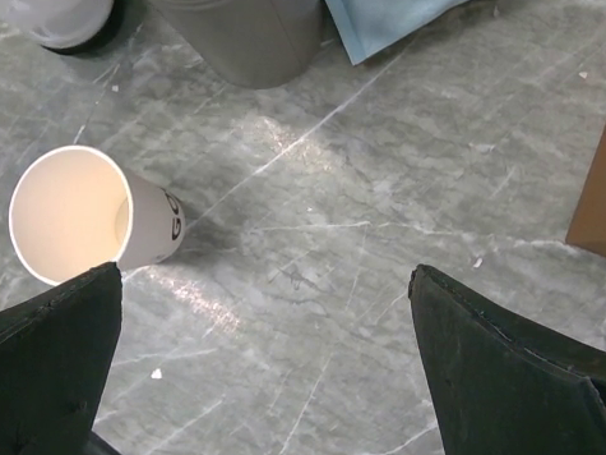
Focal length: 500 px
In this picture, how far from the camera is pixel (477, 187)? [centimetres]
36.7 cm.
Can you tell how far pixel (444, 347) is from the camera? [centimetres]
12.2 cm.
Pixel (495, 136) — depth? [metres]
0.367 m.
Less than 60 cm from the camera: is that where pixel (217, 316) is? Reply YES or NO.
YES.
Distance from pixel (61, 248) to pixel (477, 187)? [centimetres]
29.6 cm.
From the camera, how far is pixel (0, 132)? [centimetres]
44.4 cm.
